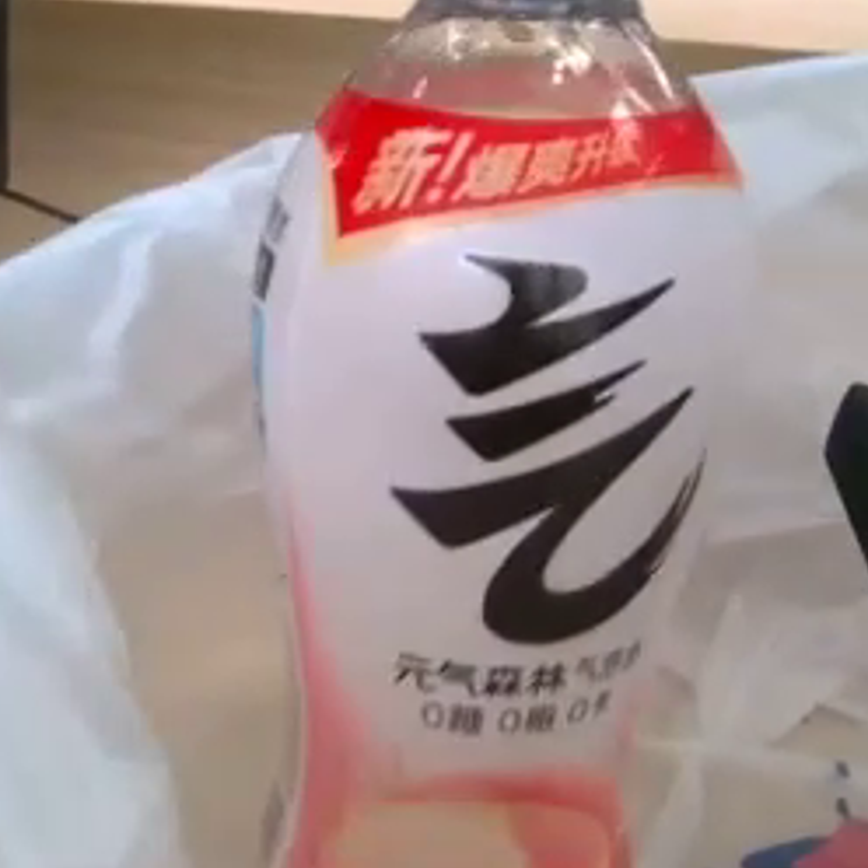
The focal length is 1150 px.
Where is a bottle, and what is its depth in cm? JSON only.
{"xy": [505, 236], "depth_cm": 12.5}
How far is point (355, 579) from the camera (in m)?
0.15
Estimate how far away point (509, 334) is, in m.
0.13
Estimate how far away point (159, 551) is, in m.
0.20
